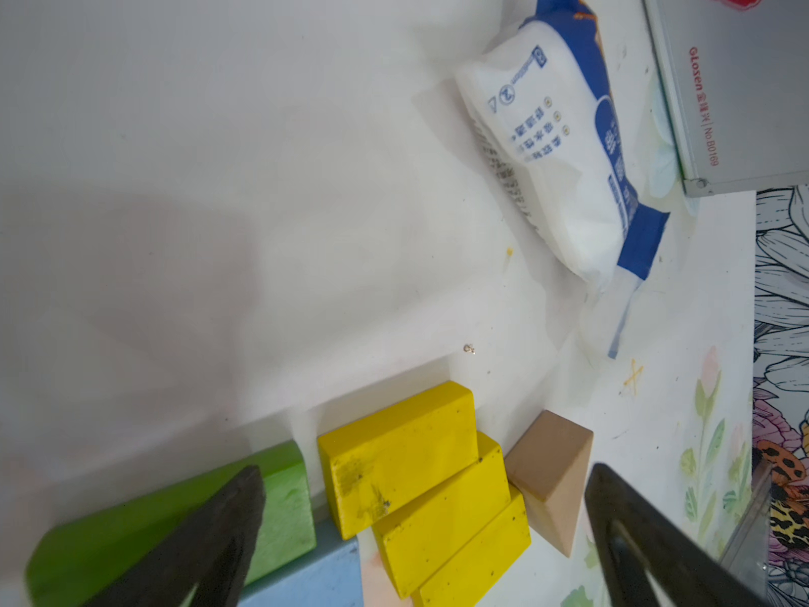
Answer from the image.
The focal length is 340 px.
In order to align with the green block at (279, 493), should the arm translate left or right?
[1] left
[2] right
1
